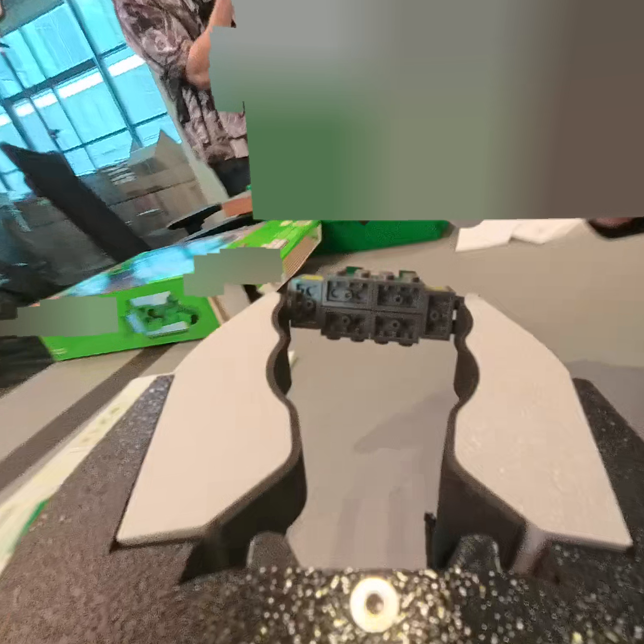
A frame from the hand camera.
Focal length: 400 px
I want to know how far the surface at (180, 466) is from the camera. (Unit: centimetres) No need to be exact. Close to 7 cm.
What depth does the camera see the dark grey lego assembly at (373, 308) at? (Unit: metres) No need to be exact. I'd say 0.13 m.
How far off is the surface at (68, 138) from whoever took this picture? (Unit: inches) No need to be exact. That's 200 in.
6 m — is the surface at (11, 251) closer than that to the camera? Yes.
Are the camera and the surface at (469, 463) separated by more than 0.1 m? No.
